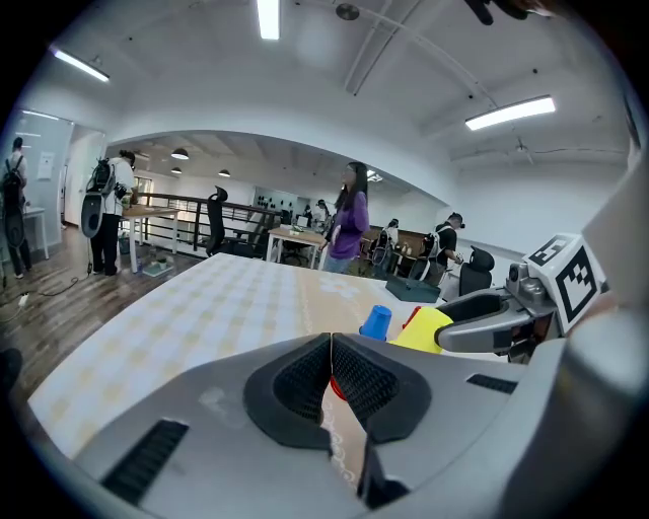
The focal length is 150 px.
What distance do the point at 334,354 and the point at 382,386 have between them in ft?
0.17

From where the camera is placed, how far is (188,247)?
1949 millimetres

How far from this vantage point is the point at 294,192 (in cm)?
459.1

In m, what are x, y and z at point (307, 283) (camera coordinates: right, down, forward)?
(-0.079, 0.095, 0.572)

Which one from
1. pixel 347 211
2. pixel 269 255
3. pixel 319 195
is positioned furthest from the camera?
pixel 319 195

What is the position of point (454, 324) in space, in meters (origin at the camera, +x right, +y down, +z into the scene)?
(0.130, 0.068, 0.122)

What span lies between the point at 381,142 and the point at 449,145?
1513 millimetres

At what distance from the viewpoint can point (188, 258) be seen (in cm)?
182.2

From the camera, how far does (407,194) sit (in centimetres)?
406.3

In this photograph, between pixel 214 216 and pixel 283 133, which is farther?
pixel 283 133

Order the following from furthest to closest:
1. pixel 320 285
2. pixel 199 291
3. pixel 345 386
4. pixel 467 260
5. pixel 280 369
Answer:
1. pixel 467 260
2. pixel 320 285
3. pixel 199 291
4. pixel 345 386
5. pixel 280 369

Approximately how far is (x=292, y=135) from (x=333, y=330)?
8.490 feet

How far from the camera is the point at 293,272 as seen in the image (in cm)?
65.1

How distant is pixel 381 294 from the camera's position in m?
0.64

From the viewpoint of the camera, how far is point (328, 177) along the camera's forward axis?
182.83 inches

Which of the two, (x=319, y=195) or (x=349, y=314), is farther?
(x=319, y=195)

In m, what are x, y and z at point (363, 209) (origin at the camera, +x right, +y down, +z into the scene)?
(0.277, -0.389, 1.155)

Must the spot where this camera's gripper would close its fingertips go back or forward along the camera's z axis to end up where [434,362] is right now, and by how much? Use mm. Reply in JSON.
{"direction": "back", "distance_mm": 58}

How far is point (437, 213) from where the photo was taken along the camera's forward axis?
9.794 ft

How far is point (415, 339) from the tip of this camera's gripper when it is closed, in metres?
0.10

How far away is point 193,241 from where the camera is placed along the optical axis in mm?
1937

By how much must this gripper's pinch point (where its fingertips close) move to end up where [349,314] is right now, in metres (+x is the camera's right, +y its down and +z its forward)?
(0.053, 0.112, 0.318)

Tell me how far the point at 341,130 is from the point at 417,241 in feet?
9.80

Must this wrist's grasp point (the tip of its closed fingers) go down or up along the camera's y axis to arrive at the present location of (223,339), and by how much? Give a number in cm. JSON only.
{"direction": "down", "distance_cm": 9.4}

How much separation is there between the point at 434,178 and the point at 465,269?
8.375ft

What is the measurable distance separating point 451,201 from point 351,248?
3009mm

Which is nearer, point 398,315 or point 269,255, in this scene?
point 398,315
